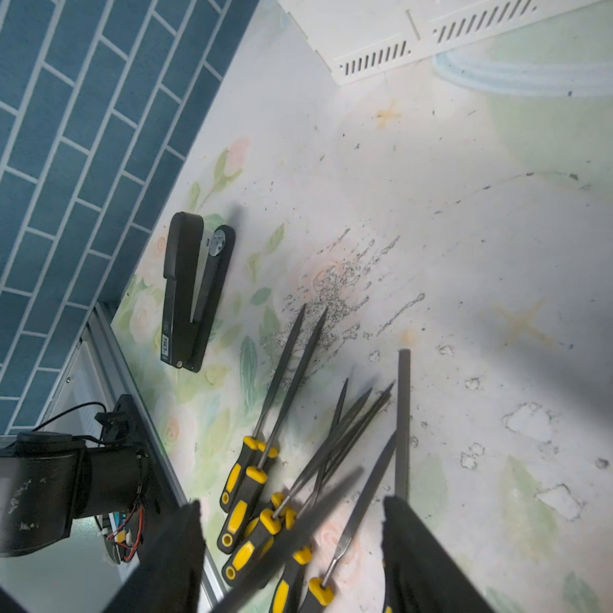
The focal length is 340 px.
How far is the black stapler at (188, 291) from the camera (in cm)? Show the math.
True span ~ 5.6 cm
Endpoints: (166, 286), (220, 299)
Span in the image = sqrt((220 - 166)**2 + (299 - 286)**2) = 56 px
Depth = focal length * true span / span in the image = 340 * 5.6 / 56 = 34.0 cm
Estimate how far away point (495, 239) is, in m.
0.208
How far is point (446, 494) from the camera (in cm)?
19.8
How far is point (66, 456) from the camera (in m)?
0.301
